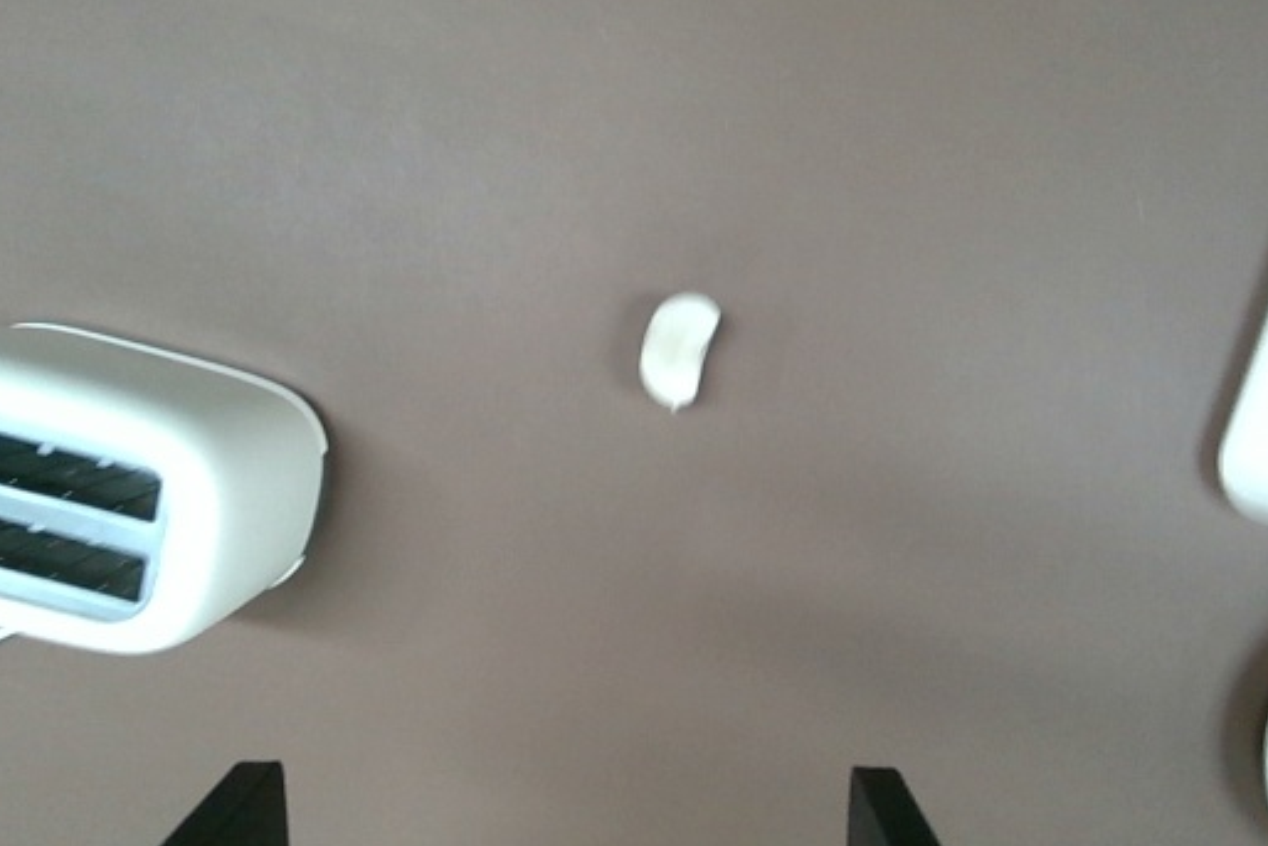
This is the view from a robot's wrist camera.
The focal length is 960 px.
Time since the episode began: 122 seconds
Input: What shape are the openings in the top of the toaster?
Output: Long, narrow slots.
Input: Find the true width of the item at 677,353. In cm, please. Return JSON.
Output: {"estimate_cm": 4.1}
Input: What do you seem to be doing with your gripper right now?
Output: Possibly reaching for the small white curved object.
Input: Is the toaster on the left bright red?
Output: No, it's white.
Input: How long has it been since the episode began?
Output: 122 seconds.
